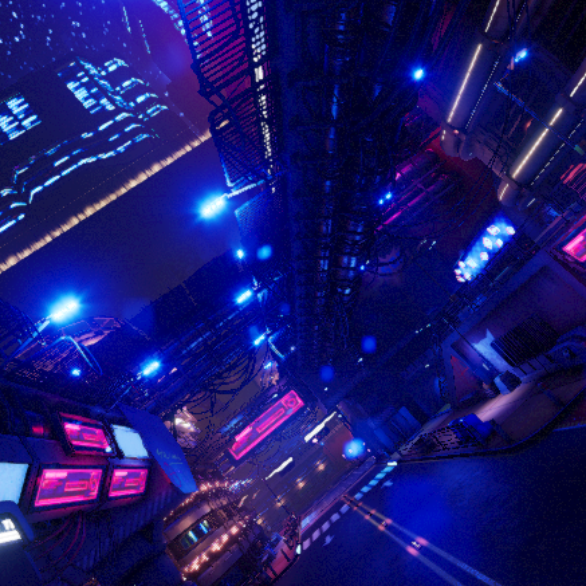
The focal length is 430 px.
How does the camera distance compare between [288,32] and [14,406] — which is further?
[14,406]

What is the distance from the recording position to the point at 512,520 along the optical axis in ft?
34.5

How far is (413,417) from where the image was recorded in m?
41.0

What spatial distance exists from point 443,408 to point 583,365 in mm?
24885

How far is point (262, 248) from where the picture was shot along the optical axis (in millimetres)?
18725

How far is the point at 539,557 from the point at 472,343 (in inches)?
754

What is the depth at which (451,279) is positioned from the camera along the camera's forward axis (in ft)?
153

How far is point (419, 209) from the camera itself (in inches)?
1448

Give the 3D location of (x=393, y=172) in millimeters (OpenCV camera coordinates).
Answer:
(3083, -3586, 13512)

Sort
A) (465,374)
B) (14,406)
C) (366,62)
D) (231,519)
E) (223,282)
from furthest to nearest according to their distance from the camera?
(231,519) > (223,282) > (465,374) > (14,406) > (366,62)

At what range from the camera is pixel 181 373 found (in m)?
32.8

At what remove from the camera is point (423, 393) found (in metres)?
42.1

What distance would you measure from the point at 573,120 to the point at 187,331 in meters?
26.9

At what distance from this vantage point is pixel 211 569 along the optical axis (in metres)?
33.0

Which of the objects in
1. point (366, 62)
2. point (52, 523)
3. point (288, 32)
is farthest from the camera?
point (52, 523)

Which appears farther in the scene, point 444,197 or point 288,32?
point 444,197

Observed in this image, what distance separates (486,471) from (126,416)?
17.5 meters

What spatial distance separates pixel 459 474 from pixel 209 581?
2522 cm

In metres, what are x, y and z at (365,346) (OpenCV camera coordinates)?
(7.75, 5.99, 45.35)

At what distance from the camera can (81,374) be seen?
54.4ft

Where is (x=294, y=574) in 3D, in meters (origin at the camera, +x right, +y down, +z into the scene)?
(0.07, 18.10, 25.68)

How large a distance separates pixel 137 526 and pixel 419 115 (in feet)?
107
